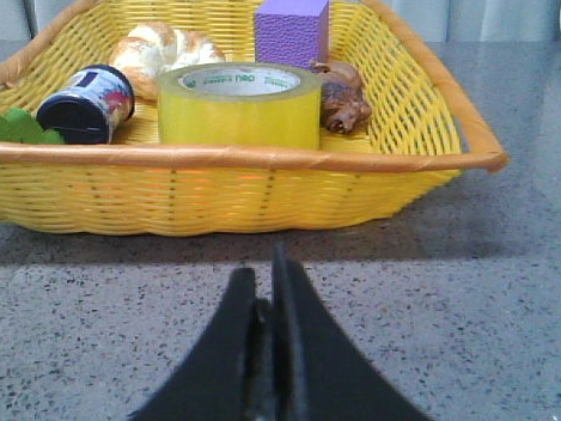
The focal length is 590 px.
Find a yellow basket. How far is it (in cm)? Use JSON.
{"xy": [133, 185], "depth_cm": 27.0}
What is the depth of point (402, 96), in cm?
40.1
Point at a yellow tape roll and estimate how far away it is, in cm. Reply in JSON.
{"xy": [226, 103], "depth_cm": 34.2}
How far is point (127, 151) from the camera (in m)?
0.259
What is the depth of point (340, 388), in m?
0.072
